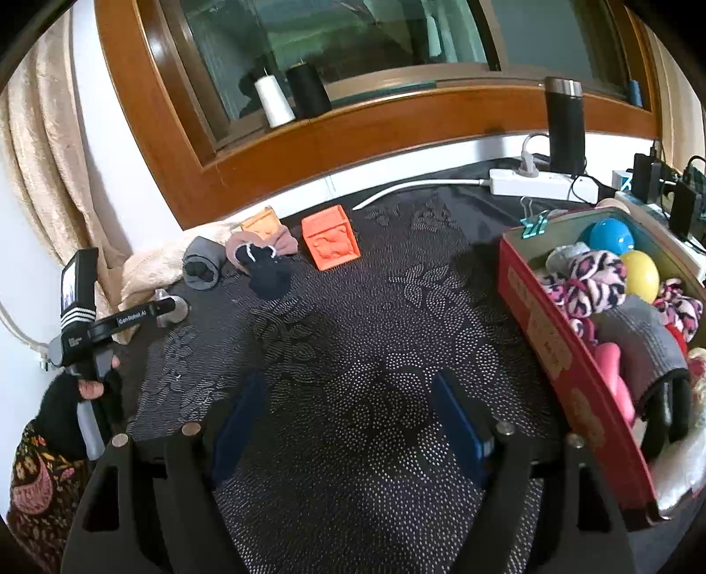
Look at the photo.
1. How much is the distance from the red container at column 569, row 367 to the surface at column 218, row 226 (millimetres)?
563 millimetres
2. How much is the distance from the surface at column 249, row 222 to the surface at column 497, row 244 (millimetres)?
335 millimetres
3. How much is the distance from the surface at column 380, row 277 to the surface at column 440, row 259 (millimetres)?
67 millimetres
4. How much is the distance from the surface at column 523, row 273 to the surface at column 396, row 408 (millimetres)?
128 millimetres
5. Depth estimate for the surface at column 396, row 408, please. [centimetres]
17.2 centimetres
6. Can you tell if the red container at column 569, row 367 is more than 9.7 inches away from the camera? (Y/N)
N
